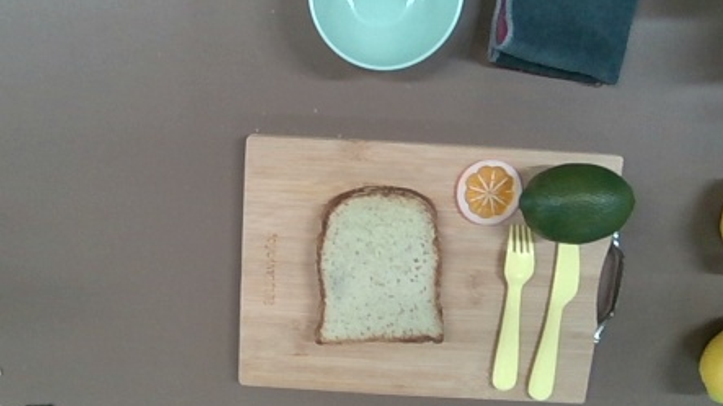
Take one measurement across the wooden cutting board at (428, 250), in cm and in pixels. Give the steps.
True size ≈ 23.7 cm
Edges: (421, 394), (434, 145)
Size in the image = √((434 − 421)² + (394 − 145)²) = 249 px
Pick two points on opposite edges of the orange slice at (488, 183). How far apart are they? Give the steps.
True size ≈ 5.6 cm
Edges: (488, 160), (488, 224)
Size in the image = 224 − 160 = 64 px
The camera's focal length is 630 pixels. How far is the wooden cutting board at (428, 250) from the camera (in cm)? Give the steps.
Depth = focal length × true size ÷ size in the image = 630 × 23.7 ÷ 249 = 60.0 cm
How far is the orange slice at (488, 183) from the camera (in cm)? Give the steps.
Depth = focal length × true size ÷ size in the image = 630 × 5.6 ÷ 64 = 55.1 cm
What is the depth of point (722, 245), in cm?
57.0
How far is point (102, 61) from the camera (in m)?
0.558
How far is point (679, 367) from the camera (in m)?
0.596
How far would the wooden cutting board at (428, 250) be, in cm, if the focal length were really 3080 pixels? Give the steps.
Depth = focal length × true size ÷ size in the image = 3080 × 23.7 ÷ 249 = 293.2 cm
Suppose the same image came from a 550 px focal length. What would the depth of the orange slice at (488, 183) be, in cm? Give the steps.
Depth = focal length × true size ÷ size in the image = 550 × 5.6 ÷ 64 = 48.1 cm
